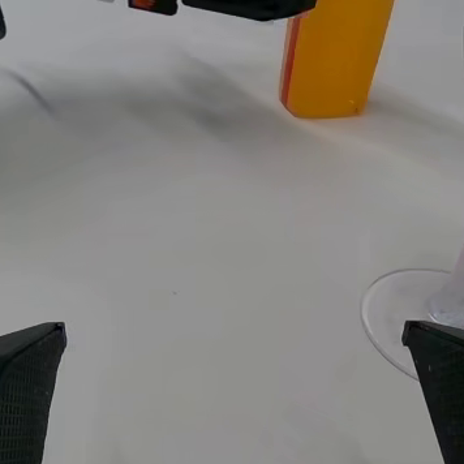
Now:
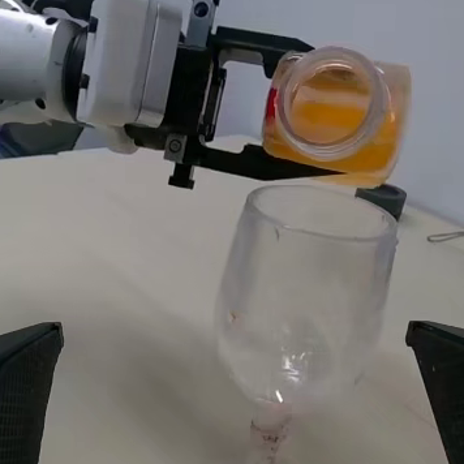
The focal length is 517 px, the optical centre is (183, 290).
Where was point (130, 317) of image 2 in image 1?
[266, 116]
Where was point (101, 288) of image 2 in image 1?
[228, 88]
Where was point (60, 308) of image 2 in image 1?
[181, 106]
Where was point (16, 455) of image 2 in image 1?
on the gripper
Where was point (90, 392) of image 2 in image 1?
[221, 188]
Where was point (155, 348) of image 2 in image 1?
[299, 147]
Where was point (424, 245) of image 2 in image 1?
out of view
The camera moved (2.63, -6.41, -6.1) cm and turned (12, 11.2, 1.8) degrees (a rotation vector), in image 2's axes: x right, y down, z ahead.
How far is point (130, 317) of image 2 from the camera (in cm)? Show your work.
Same point in image 1: (266, 116)
Lens distortion: small
With the camera's turn undone = (266, 116) rotated by (-12, -11.2, -1.8) degrees = (159, 231)
Parallax in y = 231 - 317 = -86 px
Pixels from centre = 231 - 290 = -59 px
Depth = (focal length · move down - pixels from centre · move ahead) / parallax = (517 · (-6.41) - (-59) · (-6.1)) / (-86) = (-3313.97 - 359.9) / (-86) = -3673.87 / (-86) = 42.7 cm
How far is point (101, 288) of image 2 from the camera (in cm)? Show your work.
Same point in image 1: (228, 88)
Lens distortion: small
With the camera's turn undone = (228, 88) rotated by (-12, -11.2, -1.8) degrees = (122, 205)
Parallax in y = 205 - 288 = -83 px
Pixels from centre = 205 - 290 = -85 px
Depth = (focal length · move down - pixels from centre · move ahead) / parallax = (517 · (-6.41) - (-85) · (-6.1)) / (-83) = (-3313.97 - 518.5) / (-83) = -3832.47 / (-83) = 46.2 cm
